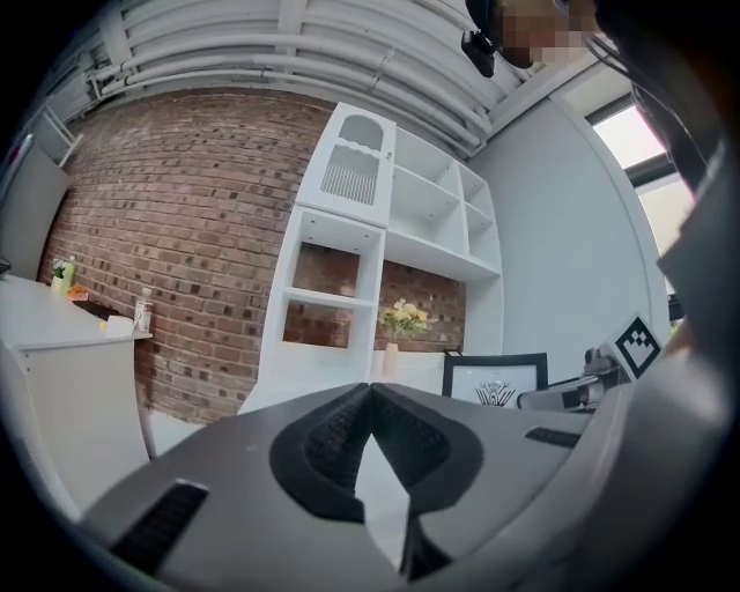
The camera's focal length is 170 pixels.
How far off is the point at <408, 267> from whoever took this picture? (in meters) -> 0.940 meters
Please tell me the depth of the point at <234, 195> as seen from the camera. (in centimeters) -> 63.9 centimeters
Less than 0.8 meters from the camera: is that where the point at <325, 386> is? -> yep
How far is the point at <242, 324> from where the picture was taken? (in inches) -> 24.0 inches
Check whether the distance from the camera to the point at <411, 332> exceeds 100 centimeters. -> nope
